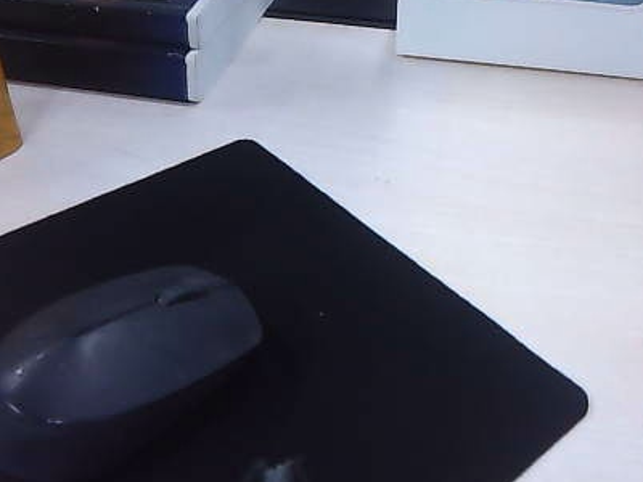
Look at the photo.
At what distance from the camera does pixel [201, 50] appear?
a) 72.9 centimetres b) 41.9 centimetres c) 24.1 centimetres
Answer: b
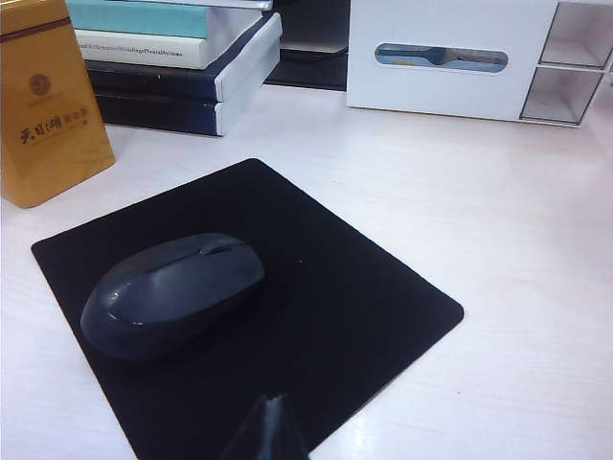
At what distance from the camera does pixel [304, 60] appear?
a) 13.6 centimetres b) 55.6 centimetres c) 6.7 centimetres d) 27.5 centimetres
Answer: b
